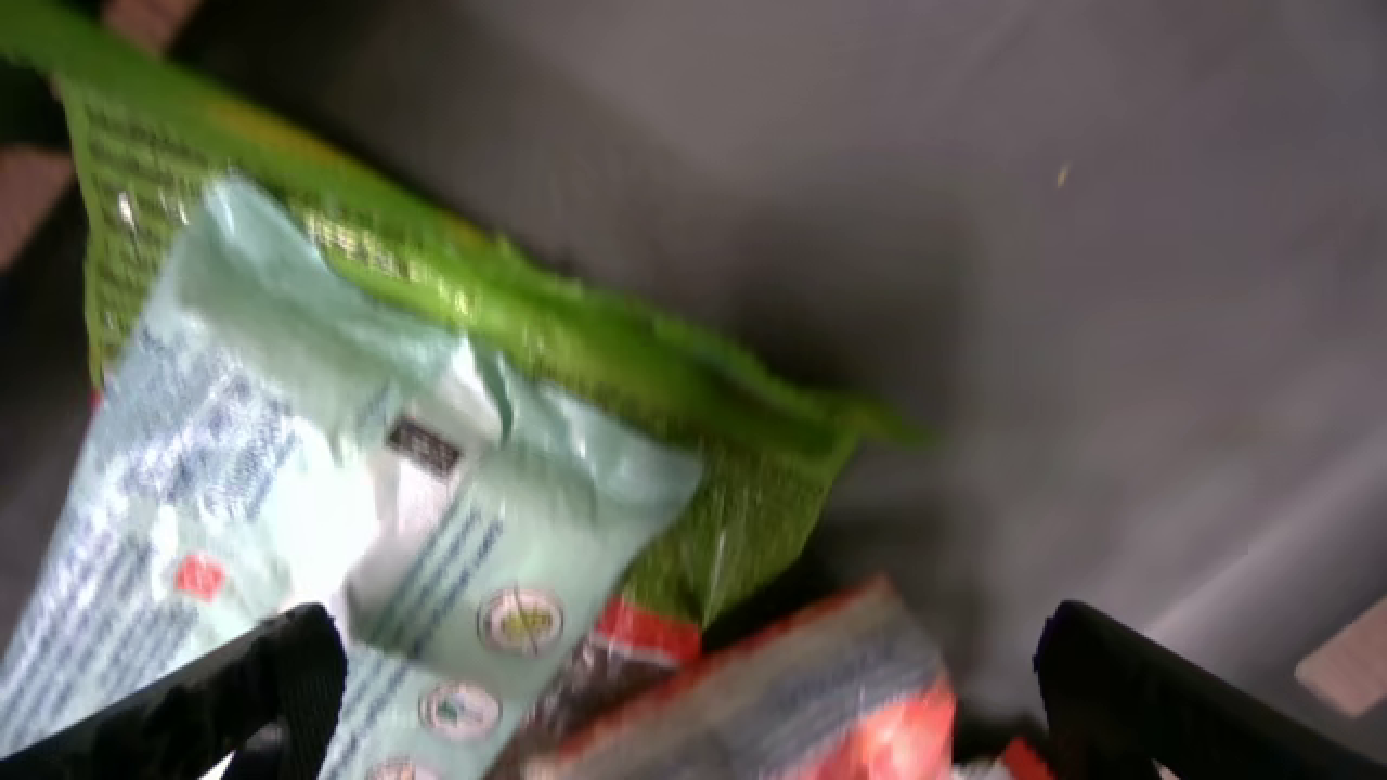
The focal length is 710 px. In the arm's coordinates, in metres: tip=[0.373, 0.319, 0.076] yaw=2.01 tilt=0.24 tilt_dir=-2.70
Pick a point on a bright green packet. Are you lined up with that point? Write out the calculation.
Bright green packet: pixel (165, 131)
Where the gripper would land: (689, 562)
Gap right in the image ≈ -0.076 m
Gap up in the image ≈ 0.068 m
Image right, in the arm's axes = (cos(yaw), sin(yaw)) = (cos(2.01), sin(2.01)) = (-0.425, 0.905)
Image up, in the arm's axes = (-sin(yaw), cos(yaw)) = (-0.905, -0.425)
Move = gap right · image right + gap up · image up = -0.076 · (-0.425, 0.905) + 0.068 · (-0.905, -0.425) = (-0.029, -0.098) m
Target = tip + move = (0.373, 0.319) + (-0.029, -0.098) = (0.344, 0.221) m
Distance to move = √((-0.029)² + (-0.098)²) = 0.102 m
Lined up (within 0.02 m)? 0.102 ≥ 0.02, so no
